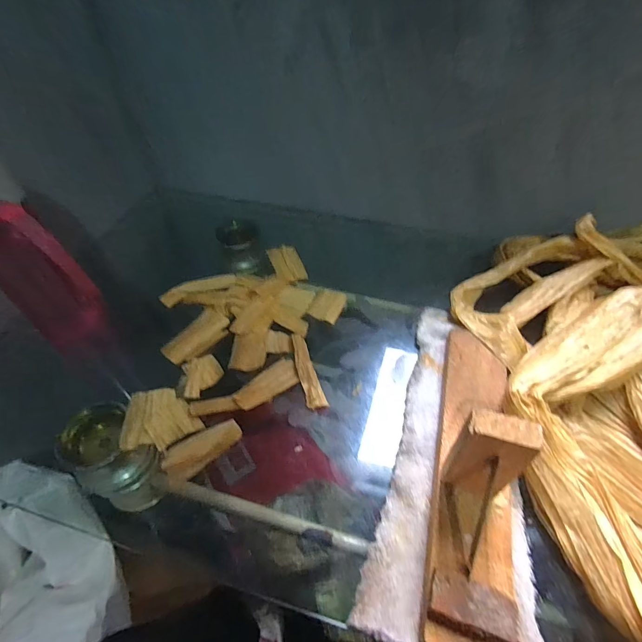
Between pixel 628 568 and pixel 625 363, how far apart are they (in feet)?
0.561

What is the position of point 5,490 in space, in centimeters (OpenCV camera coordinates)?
(-34.2, 18.4, 40.2)

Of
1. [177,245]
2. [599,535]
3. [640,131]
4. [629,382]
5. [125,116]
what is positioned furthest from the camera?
[177,245]

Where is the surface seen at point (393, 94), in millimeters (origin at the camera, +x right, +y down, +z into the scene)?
(88, -275, 450)

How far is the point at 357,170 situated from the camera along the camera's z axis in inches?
21.00

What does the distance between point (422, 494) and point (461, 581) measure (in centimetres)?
7.0

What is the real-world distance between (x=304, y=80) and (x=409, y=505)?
0.499m

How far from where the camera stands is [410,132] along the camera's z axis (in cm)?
47.4

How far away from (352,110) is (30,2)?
0.383m

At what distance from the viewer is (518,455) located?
0.238 metres

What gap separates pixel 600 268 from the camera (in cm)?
43.1

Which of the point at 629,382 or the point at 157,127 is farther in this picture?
the point at 157,127

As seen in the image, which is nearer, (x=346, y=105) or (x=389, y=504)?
(x=389, y=504)

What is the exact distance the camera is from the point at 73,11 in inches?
17.69

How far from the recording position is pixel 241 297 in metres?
0.461

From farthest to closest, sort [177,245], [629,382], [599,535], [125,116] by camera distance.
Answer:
[177,245] → [125,116] → [629,382] → [599,535]

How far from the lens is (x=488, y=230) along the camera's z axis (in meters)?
0.523

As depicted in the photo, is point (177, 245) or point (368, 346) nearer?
point (368, 346)

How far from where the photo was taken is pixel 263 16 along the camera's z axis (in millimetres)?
431

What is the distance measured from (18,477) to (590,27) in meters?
0.758

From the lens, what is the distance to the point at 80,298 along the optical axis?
349 mm

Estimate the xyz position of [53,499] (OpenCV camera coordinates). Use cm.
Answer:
(-29.9, 20.0, 41.4)

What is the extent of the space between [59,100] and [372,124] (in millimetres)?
402
